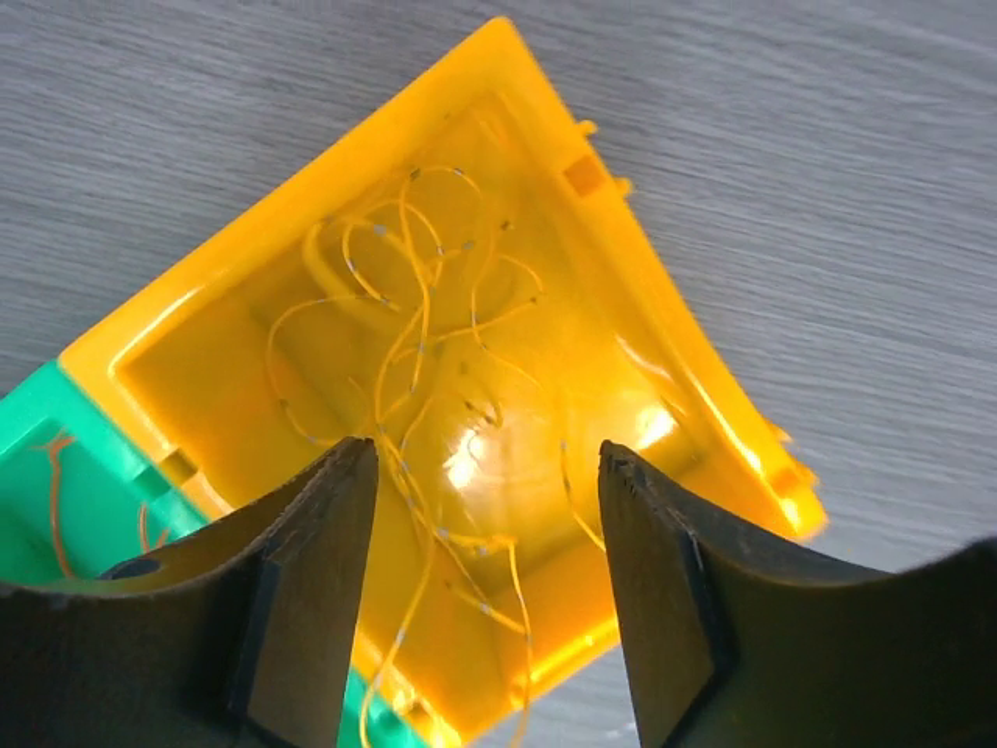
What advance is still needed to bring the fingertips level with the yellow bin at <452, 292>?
About 73 mm.
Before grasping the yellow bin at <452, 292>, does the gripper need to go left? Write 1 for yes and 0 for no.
1
